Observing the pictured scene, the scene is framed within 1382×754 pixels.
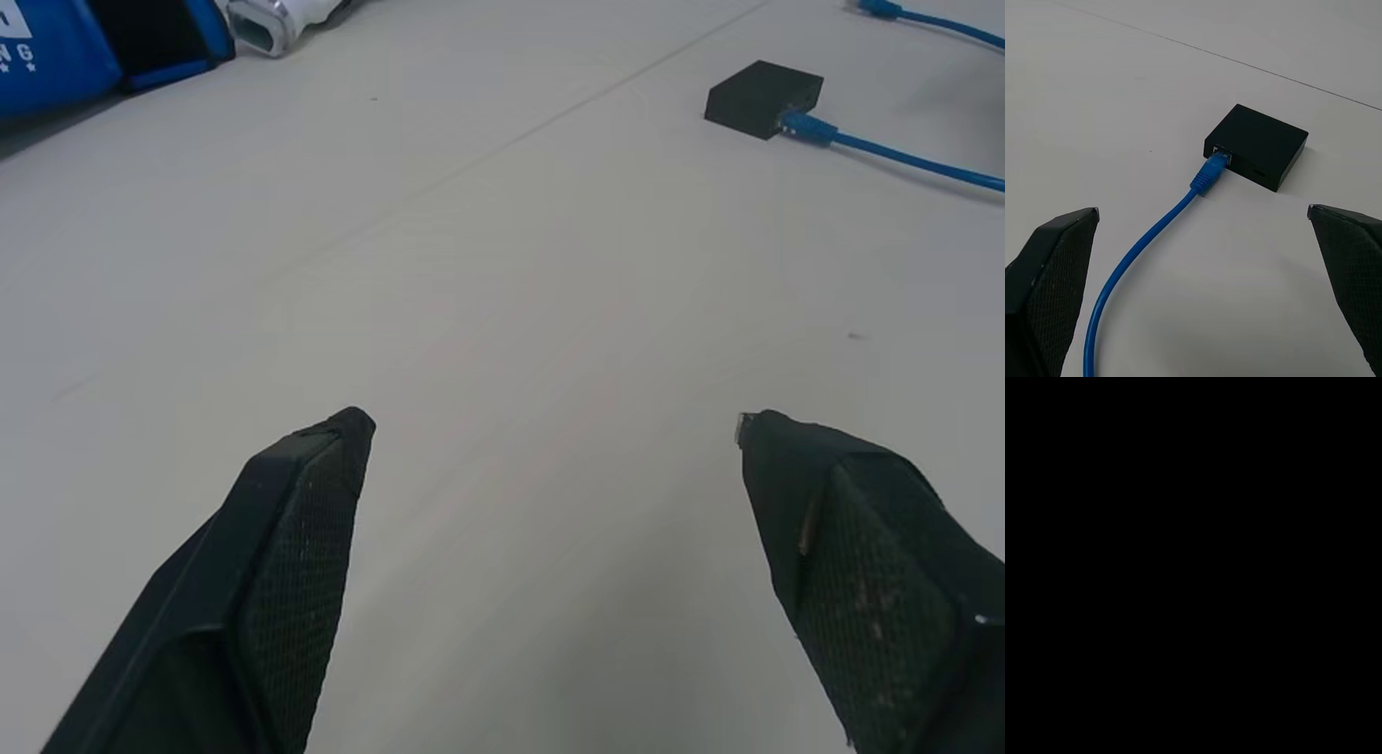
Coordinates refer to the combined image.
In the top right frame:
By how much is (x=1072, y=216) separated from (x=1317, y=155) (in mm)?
175

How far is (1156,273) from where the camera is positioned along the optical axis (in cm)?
15.2

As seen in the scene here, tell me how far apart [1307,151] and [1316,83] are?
8.8cm

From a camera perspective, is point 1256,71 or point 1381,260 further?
point 1256,71

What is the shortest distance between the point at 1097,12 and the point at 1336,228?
1.211ft

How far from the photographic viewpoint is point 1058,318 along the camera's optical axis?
6.8 cm

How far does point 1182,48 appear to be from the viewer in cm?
30.1

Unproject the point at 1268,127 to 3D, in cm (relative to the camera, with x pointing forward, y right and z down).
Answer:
(20.1, 4.7, -3.9)

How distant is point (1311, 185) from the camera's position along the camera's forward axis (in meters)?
0.20

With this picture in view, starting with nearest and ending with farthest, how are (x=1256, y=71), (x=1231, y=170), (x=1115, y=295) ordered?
(x=1115, y=295)
(x=1231, y=170)
(x=1256, y=71)

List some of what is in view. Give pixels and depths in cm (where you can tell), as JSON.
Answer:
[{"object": "small black box", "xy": [1260, 145], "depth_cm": 19.3}, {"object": "blue cable", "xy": [1137, 247]}]

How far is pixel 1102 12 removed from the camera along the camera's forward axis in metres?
0.35

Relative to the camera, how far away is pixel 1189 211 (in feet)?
0.59

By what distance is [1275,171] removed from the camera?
0.18 meters

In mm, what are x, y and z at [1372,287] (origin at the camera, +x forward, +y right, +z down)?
(73, 41, 23)

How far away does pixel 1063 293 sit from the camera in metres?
0.07

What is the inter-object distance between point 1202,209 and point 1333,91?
164mm

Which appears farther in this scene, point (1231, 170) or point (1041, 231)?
point (1231, 170)
